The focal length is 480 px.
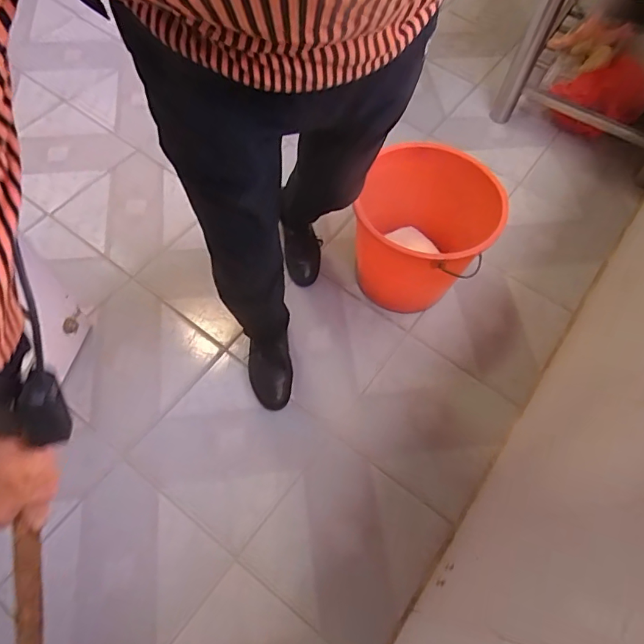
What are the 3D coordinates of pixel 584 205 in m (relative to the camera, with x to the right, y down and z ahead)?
(0.771, -0.343, 1.411)

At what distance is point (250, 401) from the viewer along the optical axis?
3.515 ft

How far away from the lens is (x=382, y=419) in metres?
1.057

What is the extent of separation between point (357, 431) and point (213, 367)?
35.7cm

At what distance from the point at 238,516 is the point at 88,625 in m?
0.310

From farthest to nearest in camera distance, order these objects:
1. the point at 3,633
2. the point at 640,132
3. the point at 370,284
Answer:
the point at 640,132, the point at 370,284, the point at 3,633

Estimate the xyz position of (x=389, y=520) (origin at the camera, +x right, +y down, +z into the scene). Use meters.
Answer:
(0.135, 0.396, 0.960)

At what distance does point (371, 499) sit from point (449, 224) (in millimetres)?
660

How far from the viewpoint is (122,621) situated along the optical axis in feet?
2.847

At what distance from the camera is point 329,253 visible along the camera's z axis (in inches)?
50.60

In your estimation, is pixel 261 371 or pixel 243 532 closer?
pixel 243 532

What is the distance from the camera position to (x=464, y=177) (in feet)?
3.663

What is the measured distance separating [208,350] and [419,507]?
1.893ft

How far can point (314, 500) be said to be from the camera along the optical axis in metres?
0.973

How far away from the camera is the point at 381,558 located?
3.037 feet

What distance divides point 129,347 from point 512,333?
0.916 m

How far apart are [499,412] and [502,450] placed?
0.274 feet

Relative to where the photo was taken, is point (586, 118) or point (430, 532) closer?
point (430, 532)

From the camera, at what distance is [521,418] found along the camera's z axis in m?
1.047

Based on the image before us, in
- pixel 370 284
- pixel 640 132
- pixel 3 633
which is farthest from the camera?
pixel 640 132

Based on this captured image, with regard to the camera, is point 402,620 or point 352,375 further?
point 352,375

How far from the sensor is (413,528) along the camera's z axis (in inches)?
37.58

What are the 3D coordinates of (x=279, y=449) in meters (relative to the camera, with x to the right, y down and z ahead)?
(-0.090, 0.272, 1.024)
